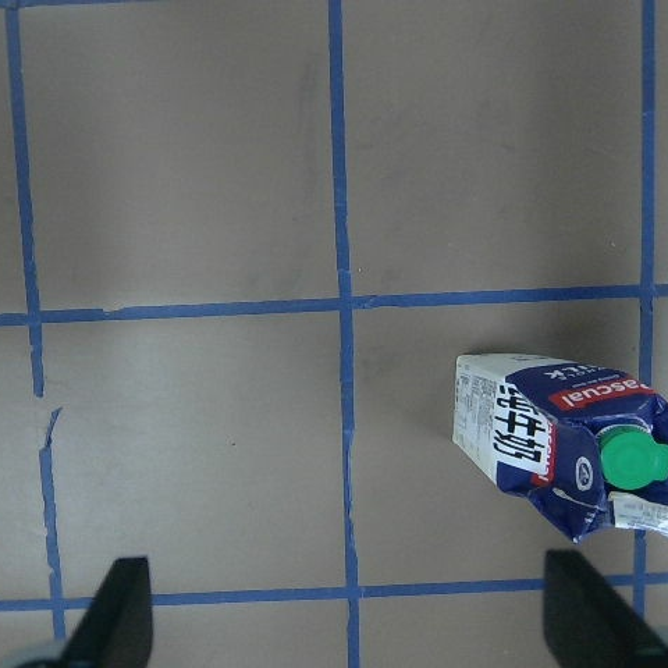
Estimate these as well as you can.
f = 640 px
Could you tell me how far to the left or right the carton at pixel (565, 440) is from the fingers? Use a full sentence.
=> To be in line with the carton at pixel (565, 440), the fingertips should slide 5.3 inches right.
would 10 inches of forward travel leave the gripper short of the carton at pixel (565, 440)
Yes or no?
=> no
